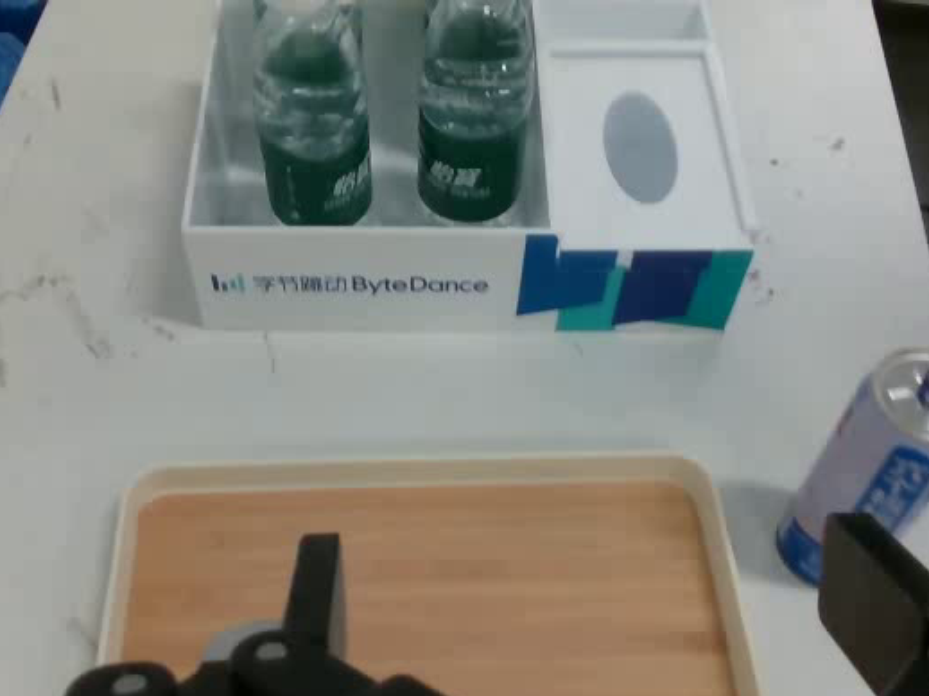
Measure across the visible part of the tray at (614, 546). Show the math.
True size ≈ 27.5 cm
Opposite edges: (105, 606), (736, 592)
Size in pixels = √((736 − 105)² + (606 − 592)²) = 631 px
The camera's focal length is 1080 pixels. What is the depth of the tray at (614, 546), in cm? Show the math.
Depth = focal length × true size ÷ size in pixels = 1080 × 27.5 ÷ 631 = 47.1 cm
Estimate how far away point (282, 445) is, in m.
0.547
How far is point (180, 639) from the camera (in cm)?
47.4
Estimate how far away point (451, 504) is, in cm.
51.4
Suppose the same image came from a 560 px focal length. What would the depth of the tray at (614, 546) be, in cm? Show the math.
Depth = focal length × true size ÷ size in pixels = 560 × 27.5 ÷ 631 = 24.4 cm
